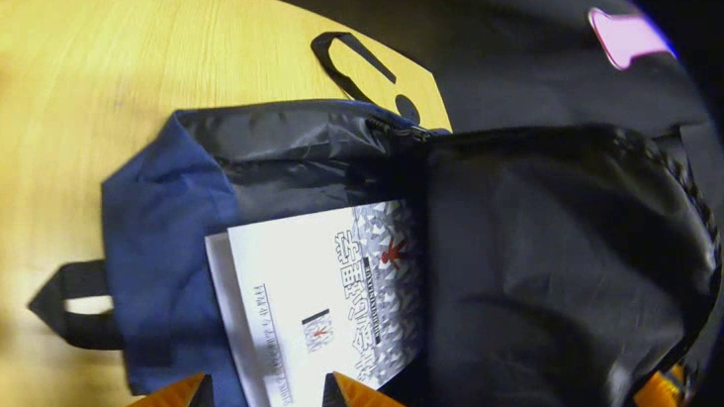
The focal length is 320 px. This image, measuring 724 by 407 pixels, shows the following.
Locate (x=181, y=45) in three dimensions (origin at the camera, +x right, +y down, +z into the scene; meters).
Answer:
(-0.143, -0.169, 0.215)

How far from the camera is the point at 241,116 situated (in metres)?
0.195

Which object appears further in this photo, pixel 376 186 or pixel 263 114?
pixel 376 186

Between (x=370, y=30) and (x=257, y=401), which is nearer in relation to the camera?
(x=257, y=401)

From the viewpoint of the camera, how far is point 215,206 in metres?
0.179

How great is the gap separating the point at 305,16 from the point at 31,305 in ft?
1.445

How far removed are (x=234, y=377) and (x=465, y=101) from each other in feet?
1.975

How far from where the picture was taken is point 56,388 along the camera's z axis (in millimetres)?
90

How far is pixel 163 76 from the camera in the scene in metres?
0.199

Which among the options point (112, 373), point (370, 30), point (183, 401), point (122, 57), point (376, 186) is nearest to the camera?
point (183, 401)

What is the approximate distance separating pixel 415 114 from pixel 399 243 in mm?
271

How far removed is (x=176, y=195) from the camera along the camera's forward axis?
16.3 cm

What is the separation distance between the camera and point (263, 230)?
169 mm

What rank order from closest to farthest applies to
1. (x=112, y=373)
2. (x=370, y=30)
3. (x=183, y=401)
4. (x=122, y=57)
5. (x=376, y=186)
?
(x=183, y=401), (x=112, y=373), (x=122, y=57), (x=376, y=186), (x=370, y=30)

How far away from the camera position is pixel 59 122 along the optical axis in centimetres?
13.5

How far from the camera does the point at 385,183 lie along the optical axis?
0.952ft

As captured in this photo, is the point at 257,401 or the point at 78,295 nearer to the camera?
the point at 78,295

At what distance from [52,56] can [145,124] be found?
11.7cm

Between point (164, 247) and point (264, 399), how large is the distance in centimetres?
12.6

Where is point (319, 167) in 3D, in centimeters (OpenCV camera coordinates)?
(-3.2, -3.3, 25.1)

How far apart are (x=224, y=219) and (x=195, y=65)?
16.3 cm

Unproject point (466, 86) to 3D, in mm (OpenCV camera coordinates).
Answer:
(211, -254, 549)

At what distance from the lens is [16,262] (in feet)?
0.323
